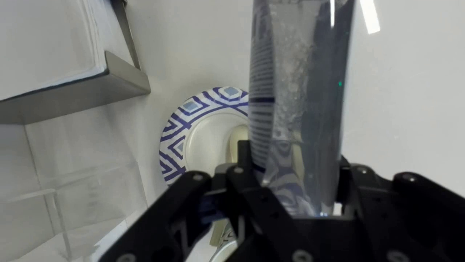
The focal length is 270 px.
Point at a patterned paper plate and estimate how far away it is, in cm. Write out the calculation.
Position in the image: (202, 122)
Opposite edges: (168, 184), (229, 86)
Size in pixels = sqrt((229 - 168)^2 + (184 - 86)^2) = 115 px
Actual size ≈ 13.2 cm
Depth = focal length * actual size / size in pixels = 270 * 13.2 / 115 = 31.0 cm
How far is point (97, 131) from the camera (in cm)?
34.0
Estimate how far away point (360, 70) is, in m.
0.343
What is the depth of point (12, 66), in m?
0.208
